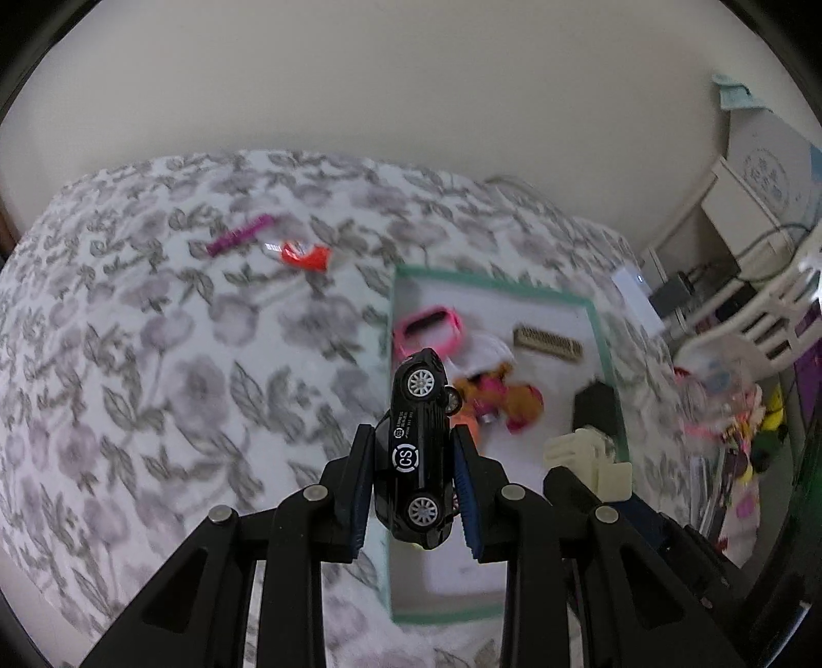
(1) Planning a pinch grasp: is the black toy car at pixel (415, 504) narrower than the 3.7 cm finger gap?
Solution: Yes.
